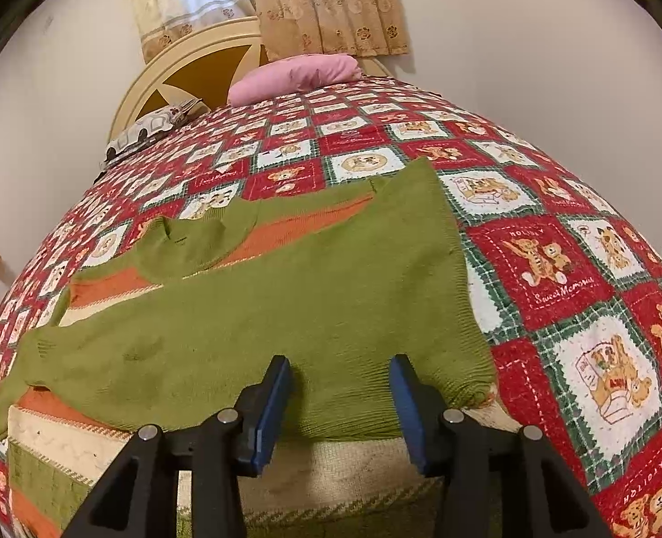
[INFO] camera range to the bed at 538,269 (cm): 14.2
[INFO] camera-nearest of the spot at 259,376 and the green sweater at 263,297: spot at 259,376
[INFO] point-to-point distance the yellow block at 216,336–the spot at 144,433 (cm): Not found.
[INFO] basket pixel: Basket not found.
